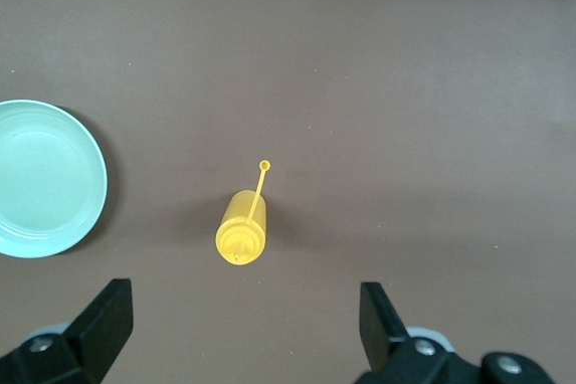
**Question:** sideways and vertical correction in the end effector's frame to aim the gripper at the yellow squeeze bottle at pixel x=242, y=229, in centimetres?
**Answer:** It's 1.7 centimetres to the left and 3.9 centimetres down in the gripper's frame.

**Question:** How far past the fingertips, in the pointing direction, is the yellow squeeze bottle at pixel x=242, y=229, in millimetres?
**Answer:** Roughly 198 millimetres ahead of the tips.

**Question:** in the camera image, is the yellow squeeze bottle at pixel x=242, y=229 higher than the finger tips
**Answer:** Yes.

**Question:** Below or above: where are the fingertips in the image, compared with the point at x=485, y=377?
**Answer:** The fingertips appear above the point at x=485, y=377 in the image.

